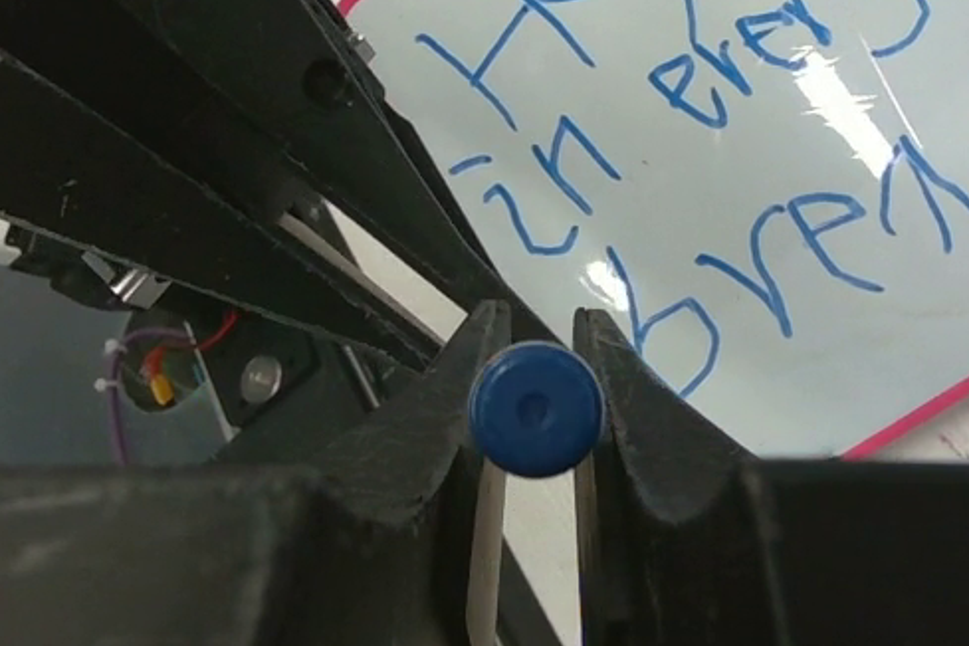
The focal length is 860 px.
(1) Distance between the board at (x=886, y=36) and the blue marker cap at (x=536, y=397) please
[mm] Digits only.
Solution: 289
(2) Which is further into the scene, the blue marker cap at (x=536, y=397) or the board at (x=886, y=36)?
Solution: board
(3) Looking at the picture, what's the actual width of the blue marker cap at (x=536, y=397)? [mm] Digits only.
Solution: 14
